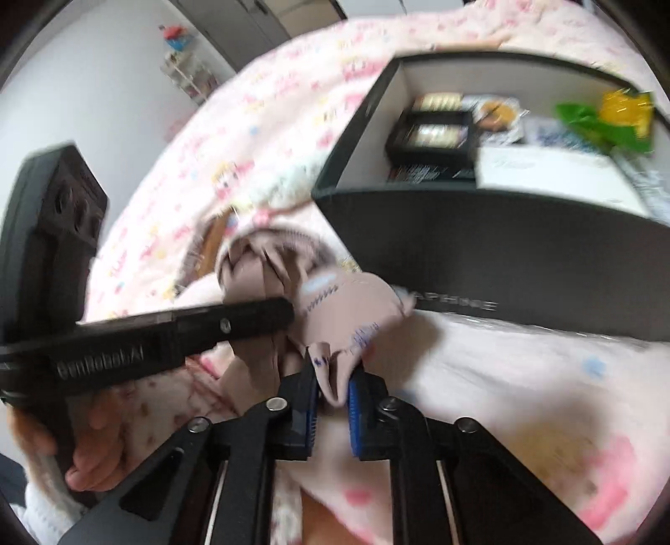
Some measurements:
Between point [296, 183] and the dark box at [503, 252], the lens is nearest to the dark box at [503, 252].
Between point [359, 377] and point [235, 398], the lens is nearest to point [359, 377].
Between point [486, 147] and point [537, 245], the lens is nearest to point [537, 245].
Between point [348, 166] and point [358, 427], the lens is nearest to point [358, 427].
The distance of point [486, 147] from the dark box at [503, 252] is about 12.3cm.
